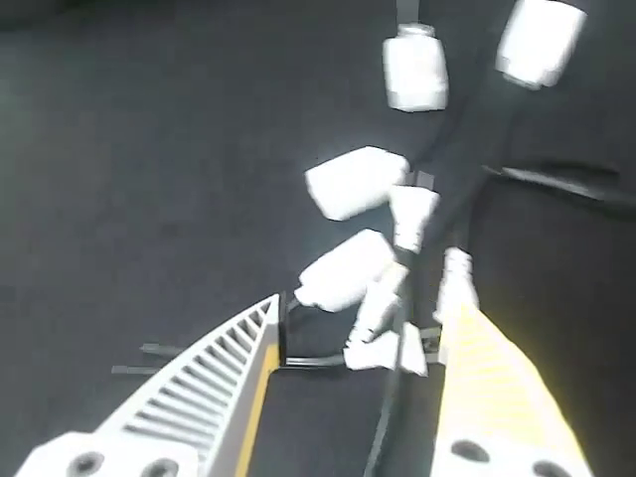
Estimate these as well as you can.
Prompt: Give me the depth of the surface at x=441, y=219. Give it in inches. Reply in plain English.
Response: In this image, the depth of the surface at x=441, y=219 is roughly 10.4in.

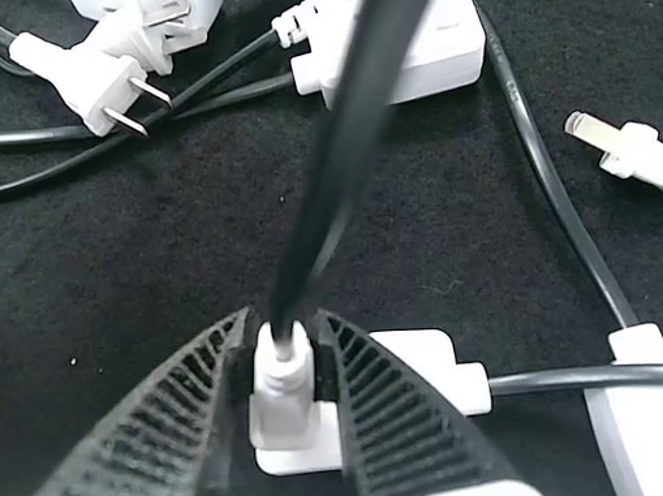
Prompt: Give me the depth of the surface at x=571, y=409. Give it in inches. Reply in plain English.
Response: In this image, the depth of the surface at x=571, y=409 is roughly 6.0in.

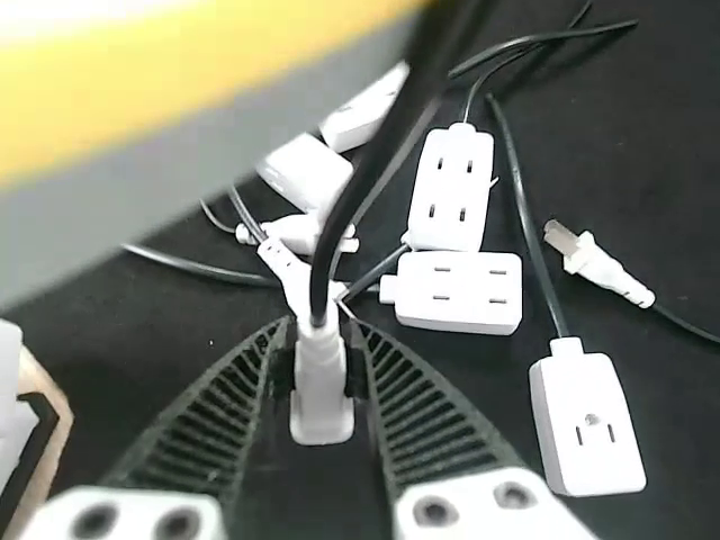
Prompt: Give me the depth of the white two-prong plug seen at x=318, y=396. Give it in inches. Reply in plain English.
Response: In this image, the depth of the white two-prong plug seen at x=318, y=396 is roughly 4.9in.

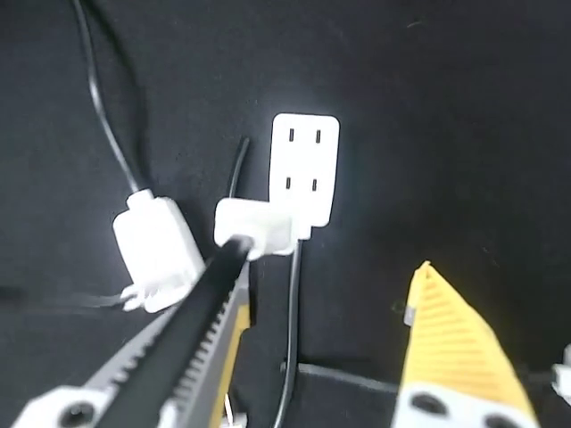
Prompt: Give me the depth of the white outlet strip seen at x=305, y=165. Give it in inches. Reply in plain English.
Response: In this image, the depth of the white outlet strip seen at x=305, y=165 is roughly 7.1in.

